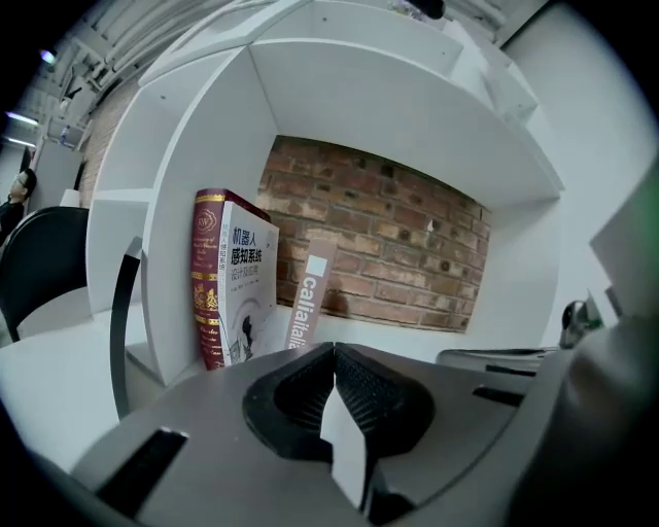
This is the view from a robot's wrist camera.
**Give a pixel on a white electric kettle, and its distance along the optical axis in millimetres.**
I can't see the white electric kettle here.

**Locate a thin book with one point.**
<307, 301>

